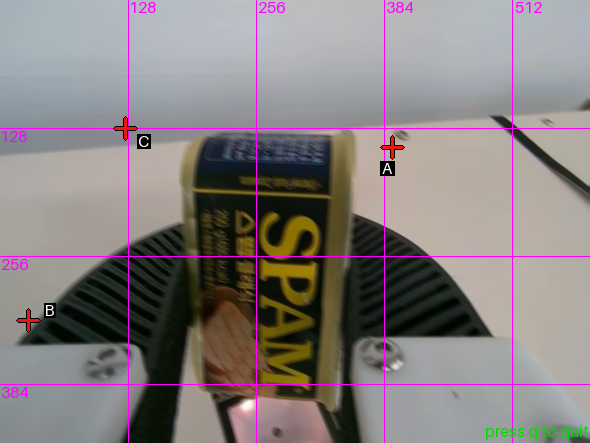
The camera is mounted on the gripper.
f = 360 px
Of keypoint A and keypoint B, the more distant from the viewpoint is keypoint A.
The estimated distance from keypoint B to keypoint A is 0.322 m.
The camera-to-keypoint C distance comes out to 0.326 m.
